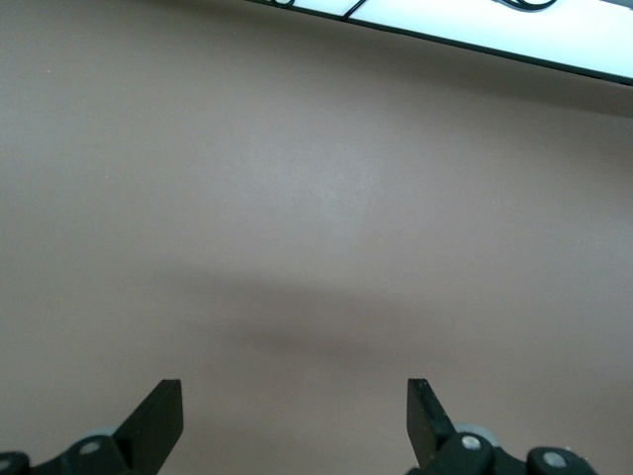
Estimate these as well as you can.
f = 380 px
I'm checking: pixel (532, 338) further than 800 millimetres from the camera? No
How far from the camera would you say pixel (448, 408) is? 580 millimetres
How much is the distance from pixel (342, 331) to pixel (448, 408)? 202 millimetres
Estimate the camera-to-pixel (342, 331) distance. 574 millimetres
